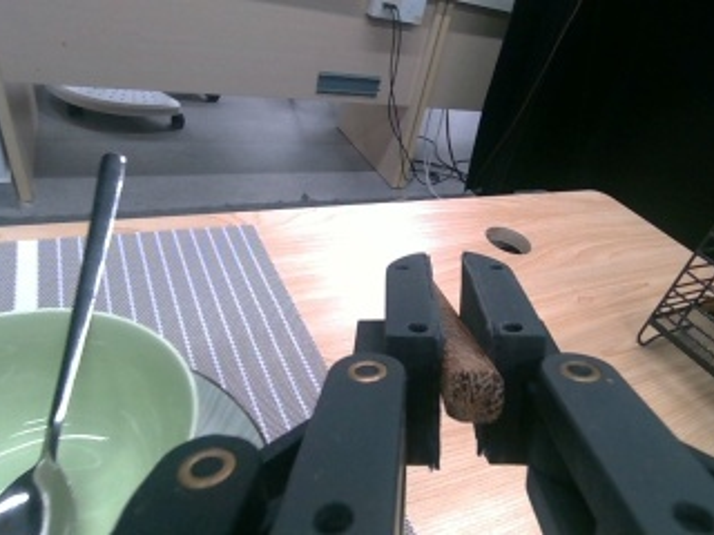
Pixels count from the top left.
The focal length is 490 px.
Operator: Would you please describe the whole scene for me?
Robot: A dark gripper holds a brown, speckled, stick-like object above a light wooden table. To the left, a green bowl with a metal spoon in it sits on a grey striped placemat, and part of a black wire rack shows at the right edge. Behind the table are a grey floor, some hanging cables and a dark curtain-like area.
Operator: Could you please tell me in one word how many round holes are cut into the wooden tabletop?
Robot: One
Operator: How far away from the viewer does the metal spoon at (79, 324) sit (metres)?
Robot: 0.21 meters
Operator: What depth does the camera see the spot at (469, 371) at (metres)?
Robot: 0.08 meters
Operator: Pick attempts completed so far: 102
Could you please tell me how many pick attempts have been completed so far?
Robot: So far, 102 pick attempts have been completed.
